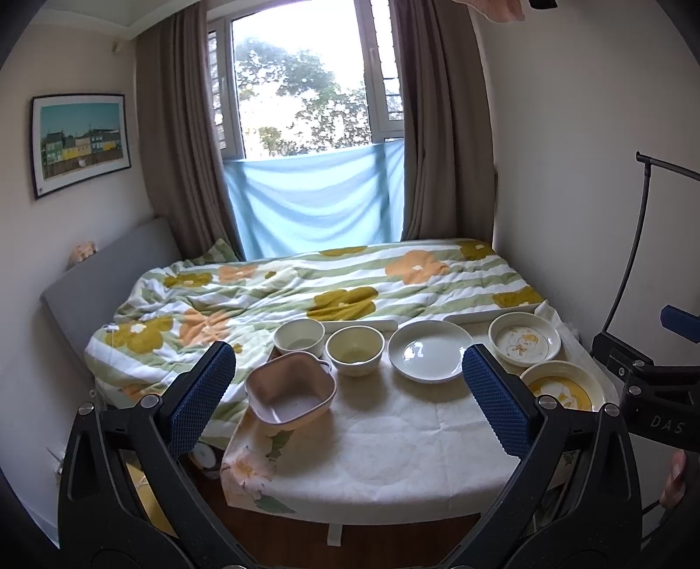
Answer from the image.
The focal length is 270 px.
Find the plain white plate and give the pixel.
column 431, row 357
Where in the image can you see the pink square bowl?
column 291, row 394
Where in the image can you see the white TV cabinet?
The camera can't see the white TV cabinet from here.
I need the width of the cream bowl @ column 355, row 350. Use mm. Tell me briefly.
roughly 113 mm
